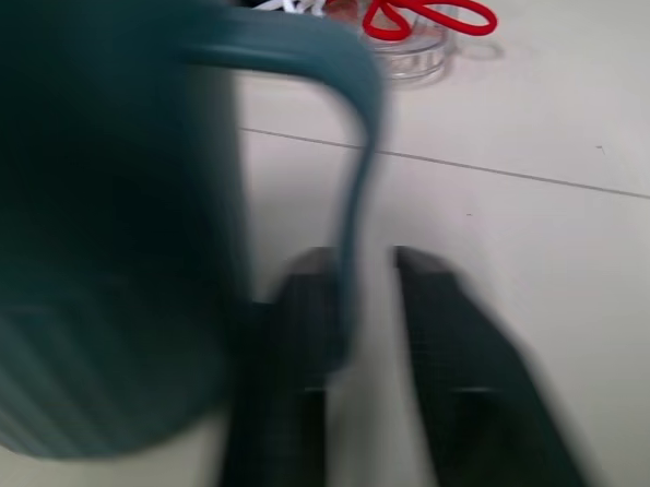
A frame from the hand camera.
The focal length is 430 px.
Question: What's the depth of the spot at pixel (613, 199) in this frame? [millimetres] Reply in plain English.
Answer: Looking through the camera, the spot at pixel (613, 199) is about 176mm away.

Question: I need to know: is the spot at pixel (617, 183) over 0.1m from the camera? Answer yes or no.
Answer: Yes

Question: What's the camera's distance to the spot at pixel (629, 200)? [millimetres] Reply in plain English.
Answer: Relative to the camera, the spot at pixel (629, 200) sits at a depth of 175mm.

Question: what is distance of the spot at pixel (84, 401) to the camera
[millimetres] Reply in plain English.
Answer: From the lens, the spot at pixel (84, 401) is about 82mm away.

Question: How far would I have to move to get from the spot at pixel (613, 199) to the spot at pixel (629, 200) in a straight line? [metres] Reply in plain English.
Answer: A string stretched from the spot at pixel (613, 199) to the spot at pixel (629, 200) would measure 0.006m.

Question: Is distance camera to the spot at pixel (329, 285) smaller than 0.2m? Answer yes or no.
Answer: Yes

